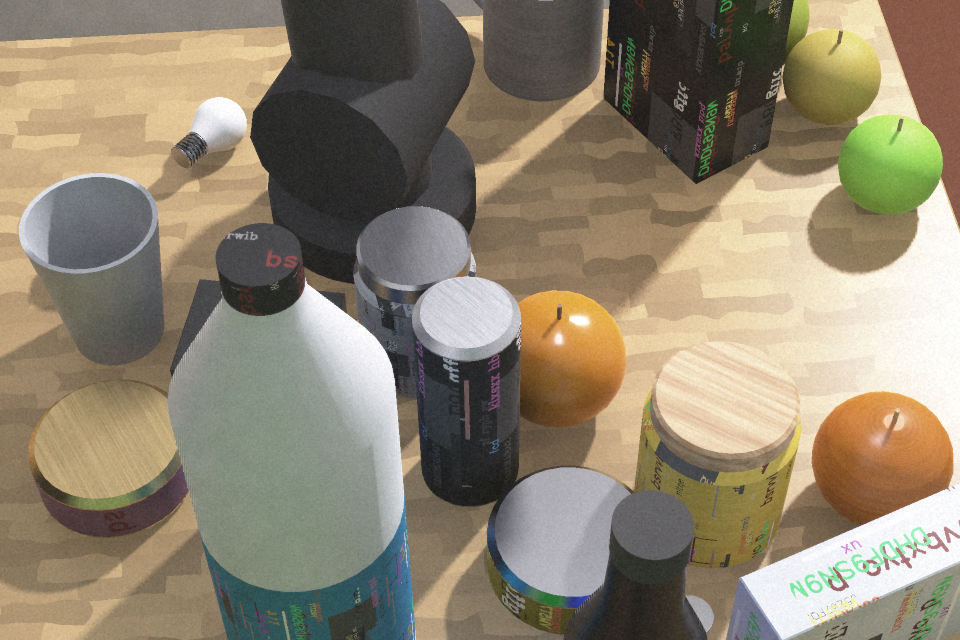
From where the picture was taken, the bottle at (x=293, y=455) is about 23 inches away.
The distance from the bottle at (x=293, y=455) to the cup at (x=93, y=236) is 15 inches.
Pixel (x=362, y=320) is at a depth of 35 inches.
From the lens, the bulb at (x=211, y=131) is about 40 inches away.
